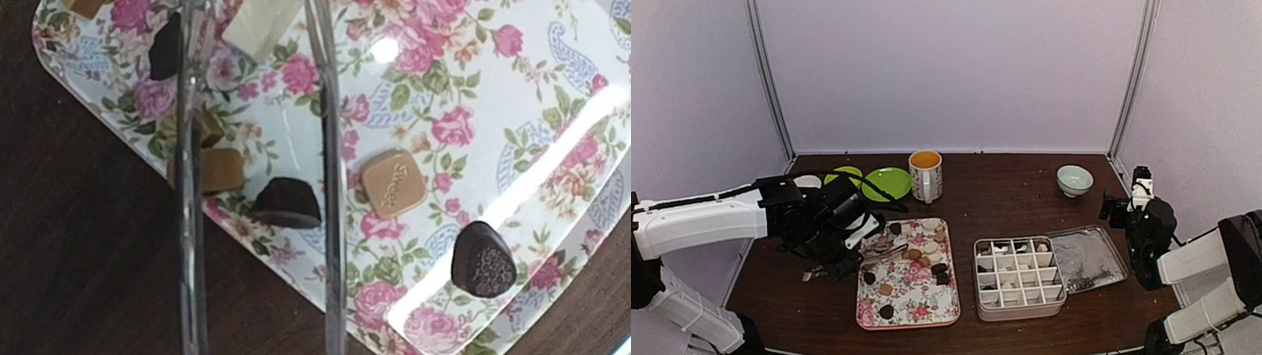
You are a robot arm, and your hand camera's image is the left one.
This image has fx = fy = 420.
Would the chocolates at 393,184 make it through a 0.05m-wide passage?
yes
